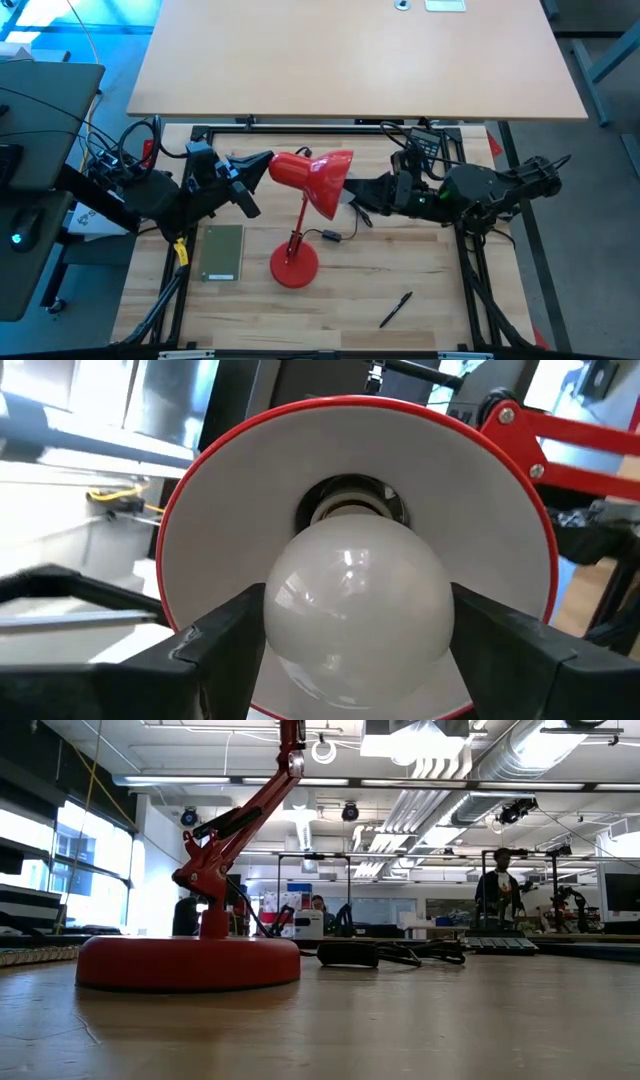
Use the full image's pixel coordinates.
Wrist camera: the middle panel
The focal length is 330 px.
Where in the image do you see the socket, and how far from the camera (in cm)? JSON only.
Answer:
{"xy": [350, 503], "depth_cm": 12.7}

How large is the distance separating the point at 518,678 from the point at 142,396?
256.3 centimetres

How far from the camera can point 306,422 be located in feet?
0.352

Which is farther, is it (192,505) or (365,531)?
(192,505)

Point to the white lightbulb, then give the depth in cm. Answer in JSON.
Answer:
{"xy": [354, 605], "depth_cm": 8.5}

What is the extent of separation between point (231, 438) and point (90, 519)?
9.726 ft

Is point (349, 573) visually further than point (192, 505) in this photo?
No

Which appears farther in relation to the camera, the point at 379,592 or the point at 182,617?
the point at 182,617

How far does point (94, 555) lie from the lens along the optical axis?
2.618 metres

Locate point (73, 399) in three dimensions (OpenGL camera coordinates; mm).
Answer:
(-1281, 716, -1618)

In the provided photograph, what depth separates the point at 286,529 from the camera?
0.137 metres

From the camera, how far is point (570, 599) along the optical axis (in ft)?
2.332

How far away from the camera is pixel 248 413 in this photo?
3091 mm

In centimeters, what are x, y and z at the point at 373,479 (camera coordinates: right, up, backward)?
(1.8, 2.4, -12.6)

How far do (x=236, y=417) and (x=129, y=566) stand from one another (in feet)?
5.823

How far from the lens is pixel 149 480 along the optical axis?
2.844m

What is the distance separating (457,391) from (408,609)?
1460 millimetres

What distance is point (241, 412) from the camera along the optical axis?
10.146 feet

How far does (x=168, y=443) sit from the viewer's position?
187.1 cm
